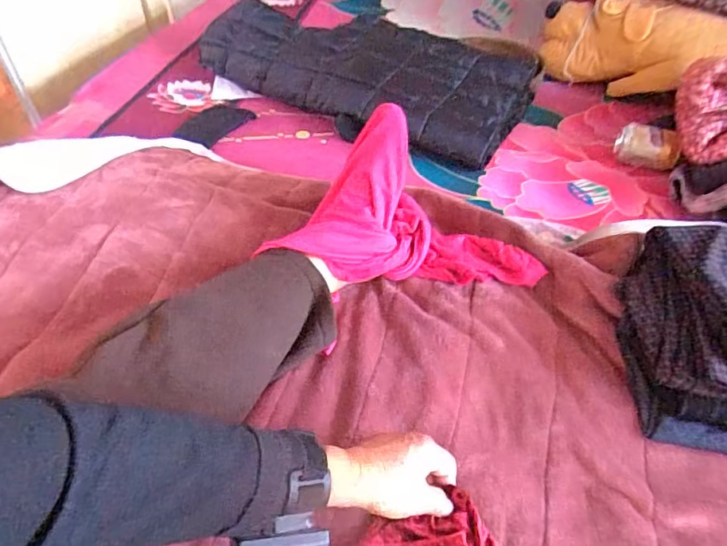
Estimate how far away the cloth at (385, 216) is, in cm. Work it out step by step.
Edge pixels: (366, 121), (547, 272)
Actual span ~ 27.6 cm
Span in the image = sqrt((547 - 366)**2 + (272 - 121)**2) = 236 px
Focal length ~ 520 px
Depth = focal length * actual span / span in the image = 520 * 27.6 / 236 = 60.8 cm
